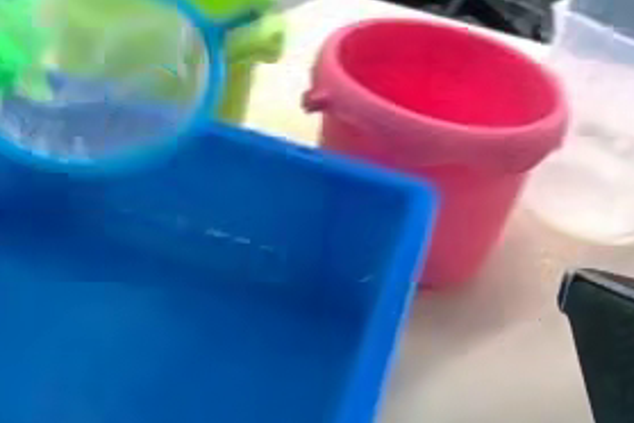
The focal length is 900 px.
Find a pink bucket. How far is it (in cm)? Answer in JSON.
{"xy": [398, 114], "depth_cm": 33.6}
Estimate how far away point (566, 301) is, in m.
0.103
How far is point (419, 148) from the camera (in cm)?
34.0
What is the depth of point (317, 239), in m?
0.355
